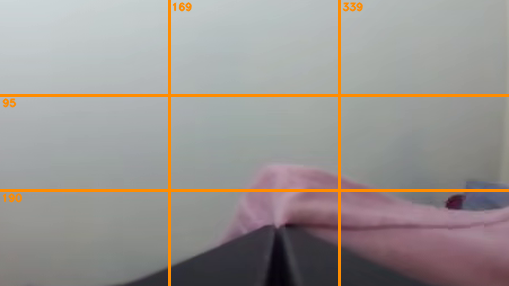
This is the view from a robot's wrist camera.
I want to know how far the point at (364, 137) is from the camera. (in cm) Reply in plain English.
90.3 centimetres from the camera.
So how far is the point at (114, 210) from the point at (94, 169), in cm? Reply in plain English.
That's roughly 9.3 centimetres.
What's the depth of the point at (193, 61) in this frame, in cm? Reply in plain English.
Maybe 71.9 centimetres.
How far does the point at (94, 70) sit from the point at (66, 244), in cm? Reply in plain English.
Looks like 35.0 centimetres.
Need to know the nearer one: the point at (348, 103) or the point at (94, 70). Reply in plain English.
That would be the point at (94, 70).
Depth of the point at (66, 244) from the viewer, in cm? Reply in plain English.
Close to 70.0 centimetres.
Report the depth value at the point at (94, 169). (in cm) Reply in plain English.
69.3 centimetres.
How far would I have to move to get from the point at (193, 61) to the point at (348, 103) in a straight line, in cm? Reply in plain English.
That's roughly 36.8 centimetres.
